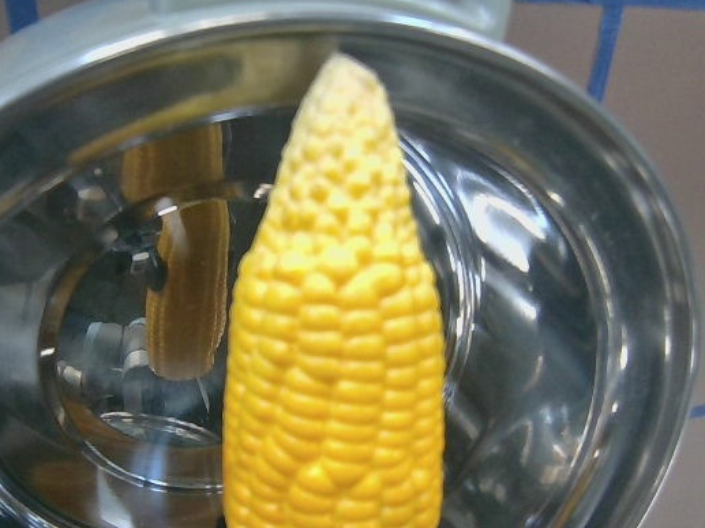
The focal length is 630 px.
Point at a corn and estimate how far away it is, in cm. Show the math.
Pixel: (333, 411)
Edges: (229, 353), (442, 353)
Span in the image = 442 − 229 = 213 px
Actual span ≈ 3.9 cm
Distance = focal length × actual span / span in the image = 630 × 3.9 / 213 = 11.5 cm
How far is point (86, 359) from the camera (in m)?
0.238
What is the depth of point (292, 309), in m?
0.106
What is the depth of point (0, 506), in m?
0.227
